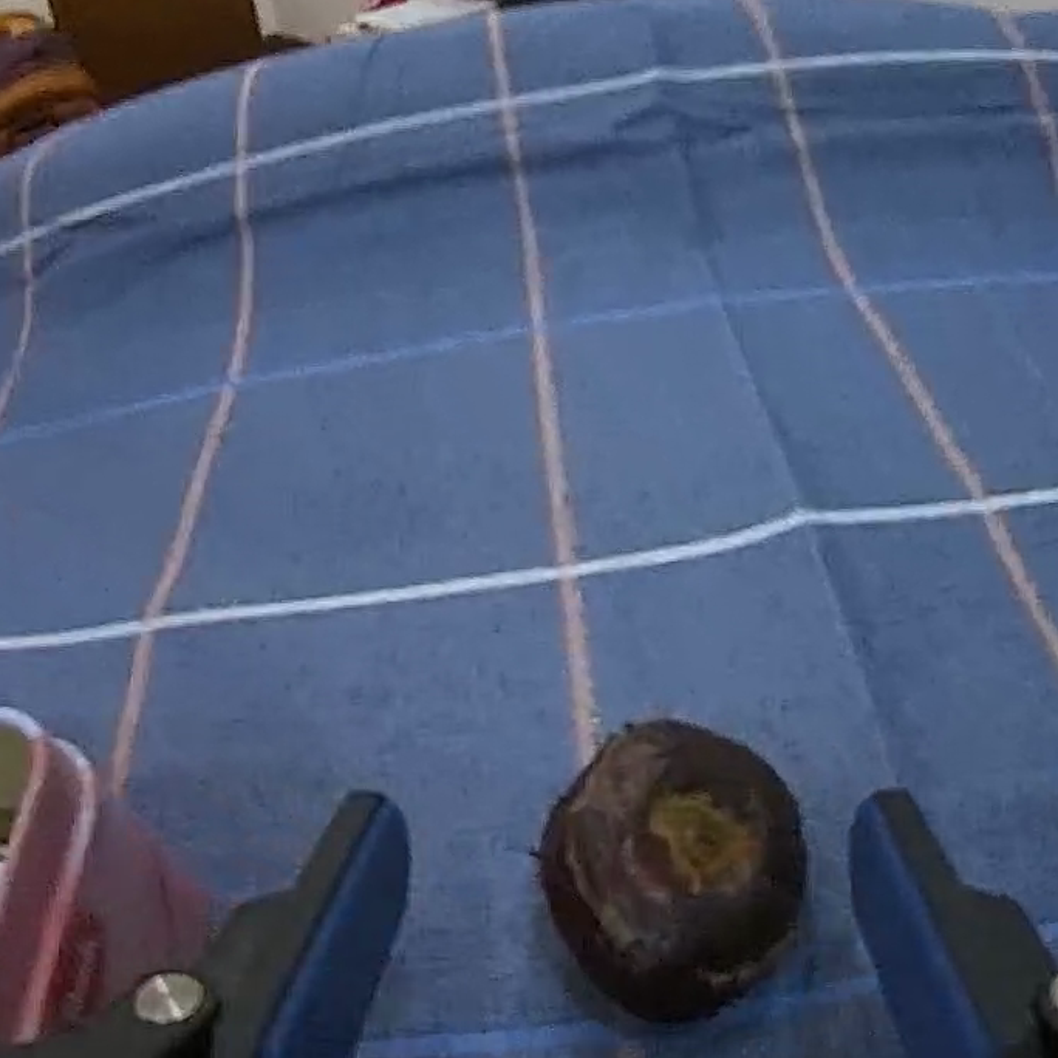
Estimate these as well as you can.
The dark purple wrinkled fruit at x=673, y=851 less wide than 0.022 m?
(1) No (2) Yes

1

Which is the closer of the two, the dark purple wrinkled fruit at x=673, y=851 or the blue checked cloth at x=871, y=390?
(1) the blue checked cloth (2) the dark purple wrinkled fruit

2

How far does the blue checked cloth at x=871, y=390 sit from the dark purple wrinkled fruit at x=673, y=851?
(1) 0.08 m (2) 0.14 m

2

